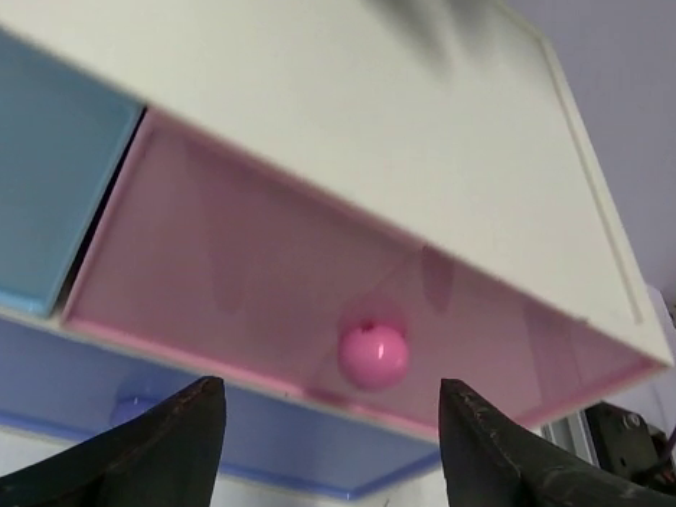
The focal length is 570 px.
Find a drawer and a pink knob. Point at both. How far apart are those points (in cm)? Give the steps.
Drawer: at (231, 249), depth ≈ 12.6 cm
Pink knob: at (374, 353), depth ≈ 15.6 cm
Difference in the image plane ≈ 4.1 cm
Depth difference = 15.6 - 12.6 = 3.0 cm
Total distance = sqrt(difference in the image plane^2 + depth difference^2) = sqrt(4.1^2 + 3.0^2) = 5.1 cm
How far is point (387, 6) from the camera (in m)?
0.168
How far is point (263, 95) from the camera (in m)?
0.111
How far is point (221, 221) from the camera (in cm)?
11.8
